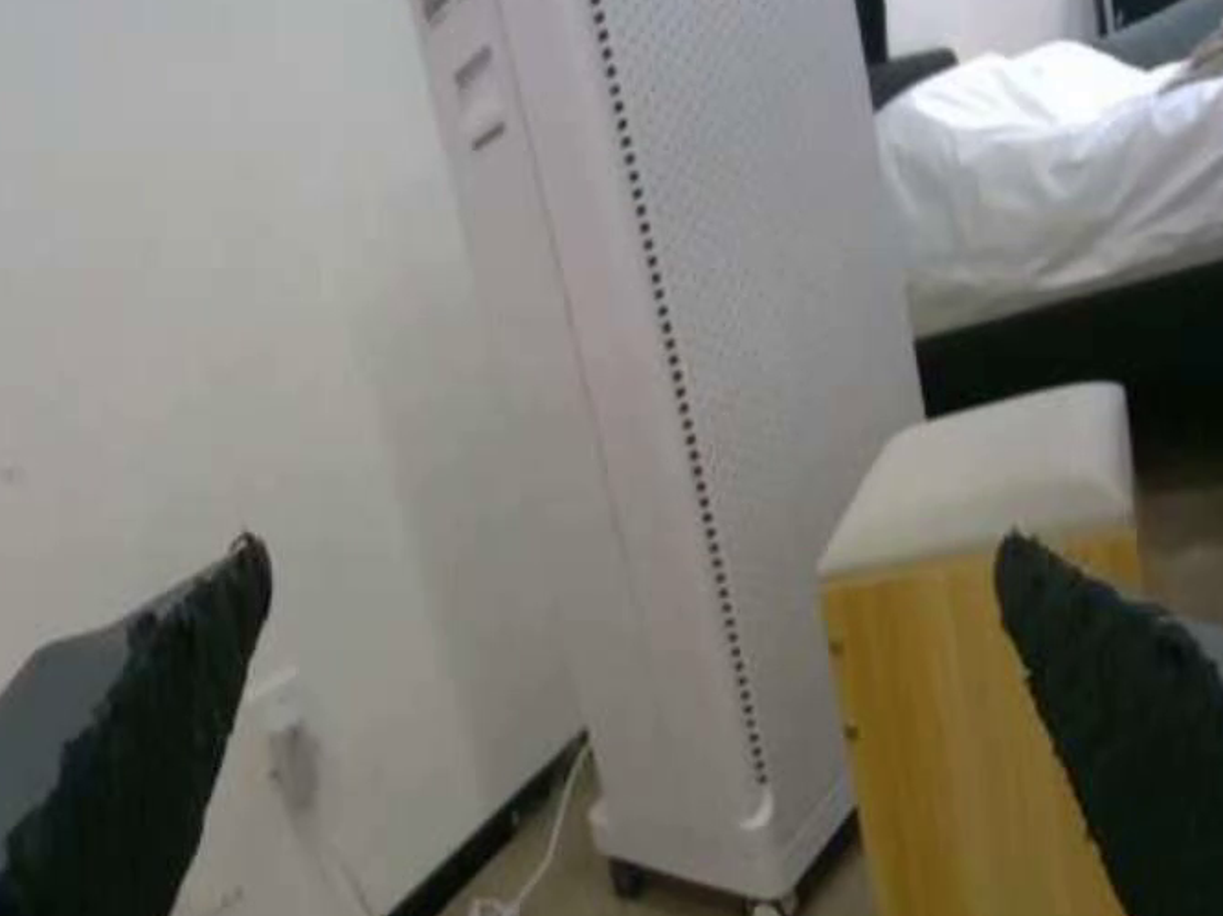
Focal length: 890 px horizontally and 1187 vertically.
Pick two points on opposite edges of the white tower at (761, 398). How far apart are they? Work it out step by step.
Physical size: about 55.5 cm
Edge pixels: (524, 444), (914, 370)
Apparent size = sqrt((914 - 524)^2 + (444 - 370)^2) = 397 px
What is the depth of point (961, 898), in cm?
77.5
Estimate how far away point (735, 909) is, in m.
1.198
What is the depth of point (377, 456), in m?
1.416
